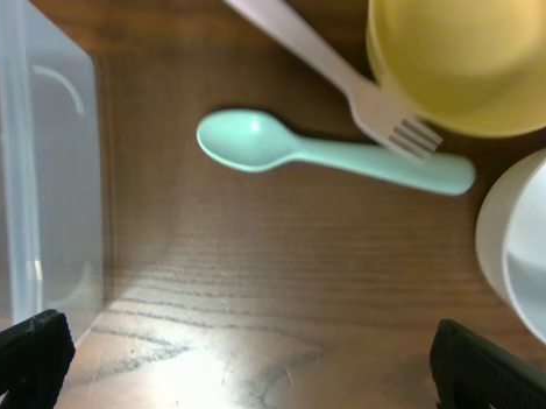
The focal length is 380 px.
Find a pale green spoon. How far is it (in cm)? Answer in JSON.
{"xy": [245, 139], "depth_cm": 21.5}
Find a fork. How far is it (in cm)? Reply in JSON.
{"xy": [390, 124], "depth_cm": 21.5}
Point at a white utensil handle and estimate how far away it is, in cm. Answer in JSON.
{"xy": [314, 48], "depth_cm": 21.5}
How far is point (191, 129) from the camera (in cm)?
22.4
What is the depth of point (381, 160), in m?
0.215
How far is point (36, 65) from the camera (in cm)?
22.2
